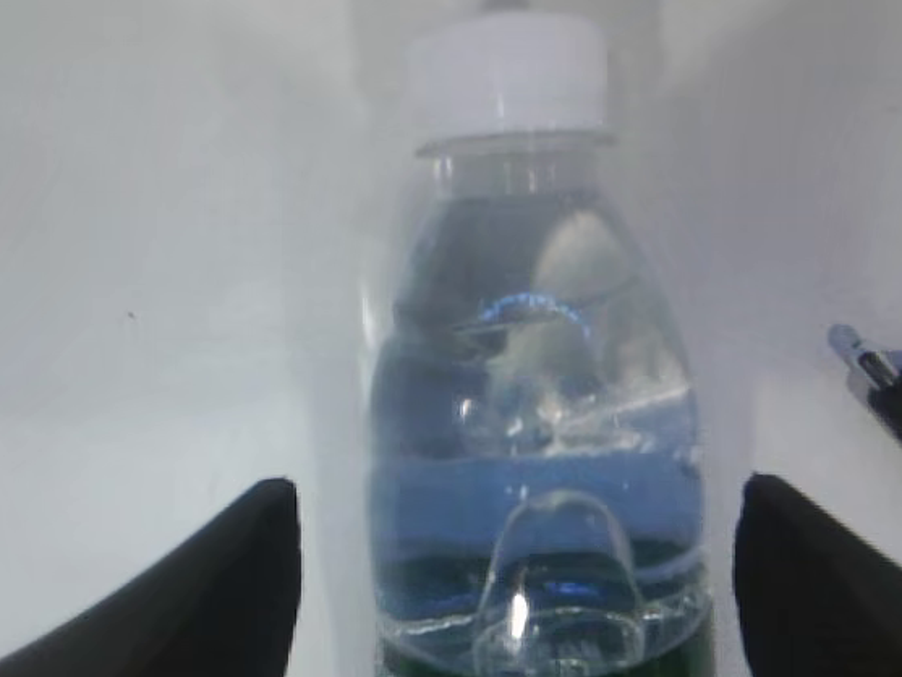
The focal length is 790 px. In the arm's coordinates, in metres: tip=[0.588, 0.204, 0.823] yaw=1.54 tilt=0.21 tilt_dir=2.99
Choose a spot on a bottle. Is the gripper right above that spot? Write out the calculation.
Bottle: pixel (544, 609)
Spot straight below the gripper: (519, 533)
Error right in the image ~ 0.004 m
Error up in the image ~ -0.009 m
Image right, in the arm's axes = (cos(yaw), sin(yaw)) = (cos(1.54), sin(1.54)) = (0.031, 1.000)
Image up, in the arm's axes = (-sin(yaw), cos(yaw)) = (-1.000, 0.031)
Move = error right * image right + error up * image up = 0.004 * (0.031, 1.000) + (-0.009) * (-1.000, 0.031) = (0.009, 0.004) m
Target = tip + move = (0.588, 0.204) + (0.009, 0.004) = (0.597, 0.208) m
Distance to move = sqrt(0.009**2 + 0.004**2) = 0.010 m
Lined up (within 0.02 m)? 0.010 < 0.02, so yes
